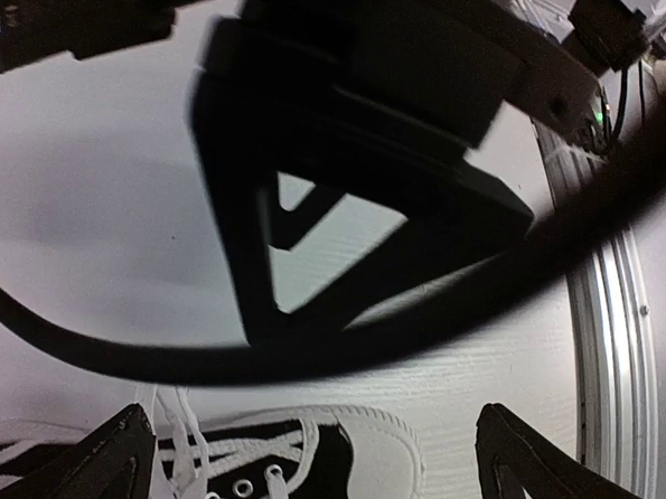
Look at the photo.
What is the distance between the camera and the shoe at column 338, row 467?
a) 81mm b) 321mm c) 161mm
c)

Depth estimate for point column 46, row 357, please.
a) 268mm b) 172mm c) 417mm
b)

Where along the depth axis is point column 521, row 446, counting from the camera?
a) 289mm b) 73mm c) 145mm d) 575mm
b)

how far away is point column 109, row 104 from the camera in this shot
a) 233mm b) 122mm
a)

